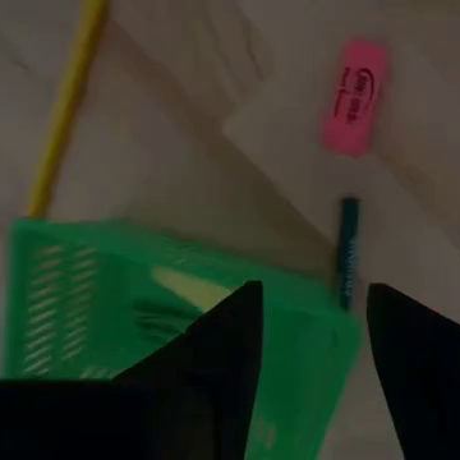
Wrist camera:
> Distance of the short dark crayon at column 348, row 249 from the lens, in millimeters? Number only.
215
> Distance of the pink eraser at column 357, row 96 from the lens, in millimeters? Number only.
196
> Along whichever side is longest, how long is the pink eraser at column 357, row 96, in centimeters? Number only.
5.2
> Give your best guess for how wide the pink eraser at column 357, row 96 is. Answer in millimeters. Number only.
21
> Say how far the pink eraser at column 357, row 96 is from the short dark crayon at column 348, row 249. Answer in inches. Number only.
3.0
